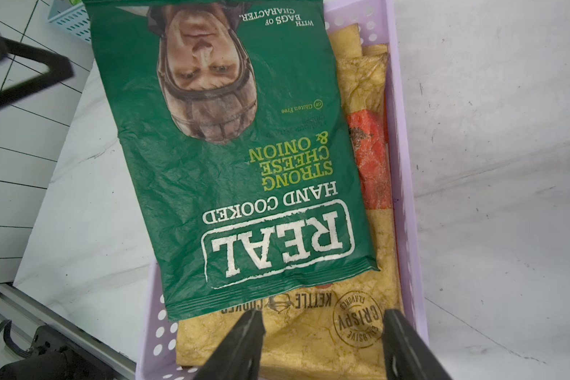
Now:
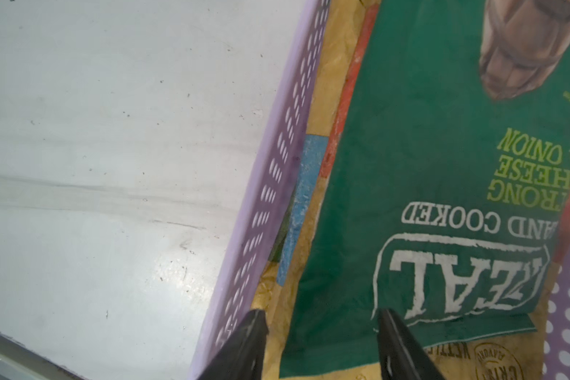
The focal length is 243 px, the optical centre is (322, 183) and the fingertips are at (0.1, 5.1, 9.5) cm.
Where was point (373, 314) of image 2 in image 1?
[206, 278]
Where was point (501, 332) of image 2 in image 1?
[343, 278]
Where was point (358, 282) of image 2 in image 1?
[195, 262]
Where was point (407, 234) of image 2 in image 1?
[217, 229]
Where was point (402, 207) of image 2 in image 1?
[202, 216]
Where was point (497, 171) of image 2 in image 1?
[263, 172]
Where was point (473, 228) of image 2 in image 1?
[260, 211]
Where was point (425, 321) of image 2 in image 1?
[252, 278]
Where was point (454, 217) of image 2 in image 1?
[245, 209]
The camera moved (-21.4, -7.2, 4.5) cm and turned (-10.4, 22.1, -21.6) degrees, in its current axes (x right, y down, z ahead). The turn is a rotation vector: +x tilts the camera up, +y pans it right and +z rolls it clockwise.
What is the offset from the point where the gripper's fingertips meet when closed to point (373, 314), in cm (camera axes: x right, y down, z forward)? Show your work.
Same point in image 1: (206, 278)
Lens distortion: small
Corrected for the turn = (206, 278) rotated by (10.4, -22.1, 21.6) degrees = (36, 170)
Parallax in x = 36 − 373 = -337 px
Pixels from centre = 36 − 322 = -286 px
Depth = (focal length × move right − pixels from centre × move ahead) / parallax = (243 × (-21.4) − (-286) × 4.5) / (-337) = (-5200.2 − (-1287)) / (-337) = -3913.2 / (-337) = 11.6 cm
Right of the camera ≈ 2.4 cm
Down from the camera ≈ 5.8 cm
Offset = (right, down, depth) − fingertips = (2.4, 5.8, 11.6) − (0.1, 5.1, 9.5) = (2.3, 0.7, 2.1) cm
Is that point where the fingertips would close? no
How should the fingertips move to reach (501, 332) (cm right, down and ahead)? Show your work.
Same point in image 1: (343, 278)
Lens distortion: small
Corrected for the turn = (343, 278) rotated by (10.4, -22.1, 21.6) degrees = (221, 218)
Parallax in x = 221 − 501 = -280 px
Pixels from centre = 221 − 322 = -101 px
Depth = (focal length × move right − pixels from centre × move ahead) / parallax = (243 × (-21.4) − (-101) × 4.5) / (-280) = (-5200.2 − (-454.5)) / (-280) = -4745.7 / (-280) = 16.9 cm
Right of the camera ≈ 12.5 cm
Down from the camera ≈ 9.6 cm
Offset = (right, down, depth) − fingertips = (12.5, 9.6, 16.9) − (0.1, 5.1, 9.5) = (12.4, 4.5, 7.4) cm
Is that point where the fingertips would close? no
